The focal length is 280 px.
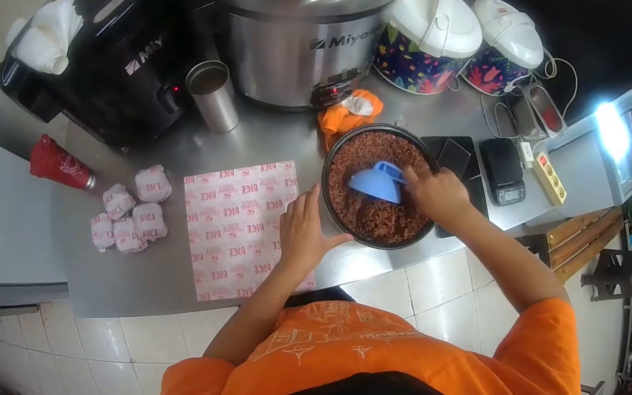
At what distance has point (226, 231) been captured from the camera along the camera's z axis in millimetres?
564

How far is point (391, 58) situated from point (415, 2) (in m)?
0.15

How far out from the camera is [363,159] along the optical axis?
556 millimetres

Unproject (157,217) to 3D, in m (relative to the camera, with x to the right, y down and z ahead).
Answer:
(-0.329, 0.043, 0.514)

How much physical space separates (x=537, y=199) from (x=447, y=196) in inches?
20.52

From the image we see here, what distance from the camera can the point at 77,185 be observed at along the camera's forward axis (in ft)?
1.55

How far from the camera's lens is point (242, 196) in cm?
58.0

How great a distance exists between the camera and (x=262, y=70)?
0.53m

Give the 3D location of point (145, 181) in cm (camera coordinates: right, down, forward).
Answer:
(-36.0, -3.1, 51.5)

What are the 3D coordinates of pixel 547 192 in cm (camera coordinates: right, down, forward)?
(71.4, -1.2, 64.9)

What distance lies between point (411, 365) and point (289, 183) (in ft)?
1.48

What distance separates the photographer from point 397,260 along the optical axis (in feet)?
1.95

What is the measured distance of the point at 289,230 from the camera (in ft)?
1.42

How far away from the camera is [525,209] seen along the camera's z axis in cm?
63.7

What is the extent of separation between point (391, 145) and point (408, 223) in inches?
6.27

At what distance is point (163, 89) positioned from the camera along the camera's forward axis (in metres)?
0.46

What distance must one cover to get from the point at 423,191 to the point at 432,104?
41.7 cm

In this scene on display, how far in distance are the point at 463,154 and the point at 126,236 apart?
0.81 meters
